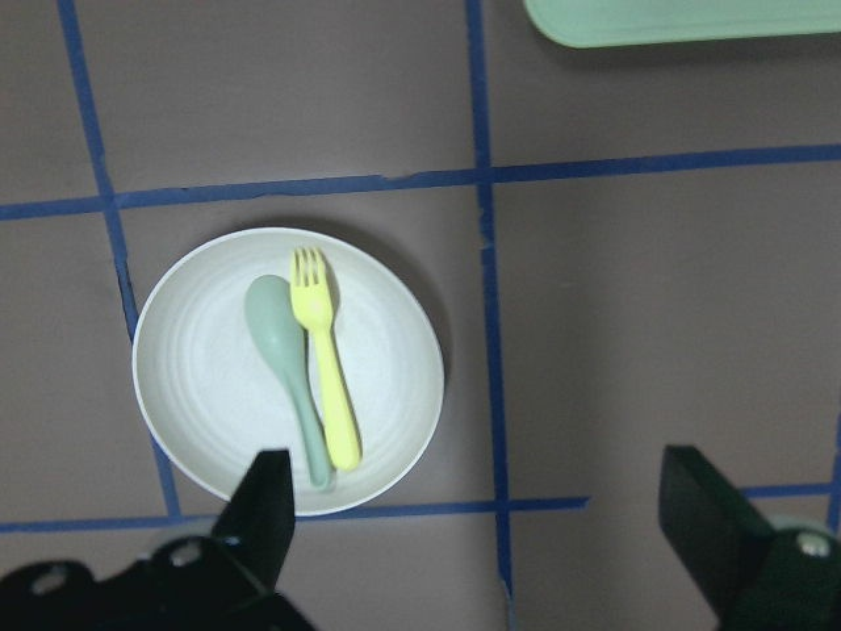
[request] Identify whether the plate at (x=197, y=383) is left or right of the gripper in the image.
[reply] left
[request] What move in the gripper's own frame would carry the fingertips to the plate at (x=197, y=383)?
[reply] left by 17.6 cm, down by 6.1 cm, forward by 24.7 cm
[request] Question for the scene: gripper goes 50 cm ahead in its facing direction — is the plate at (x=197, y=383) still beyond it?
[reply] no
